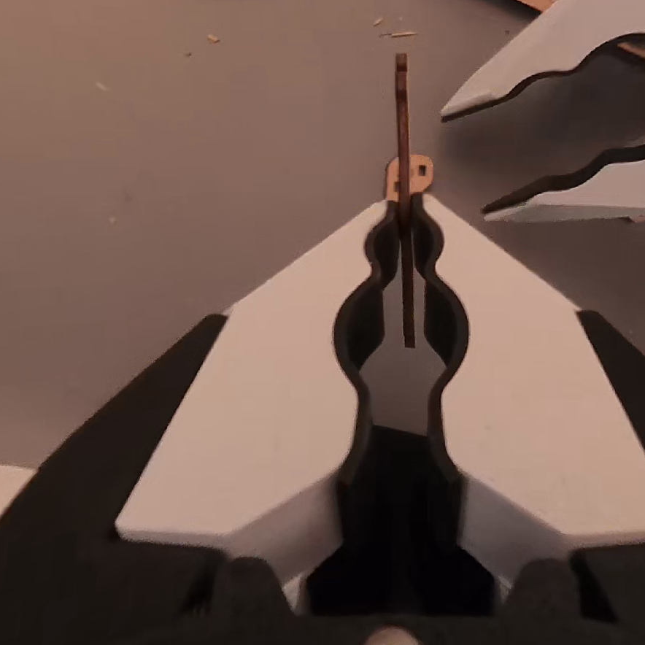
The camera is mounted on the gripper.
The long slotted wooden strip at (401,117) sits deeper in the scene than the spot at pixel (578,376), by 5.8 cm.
In the real scene, the long slotted wooden strip at (401,117) and the spot at pixel (237,489) are separated by 9.9 cm, point to point.
The camera sees the spot at pixel (237,489) at a depth of 7.4 cm.
In the real scene, the spot at pixel (267,497) and the spot at pixel (592,222) are separated by 22.6 cm, point to point.
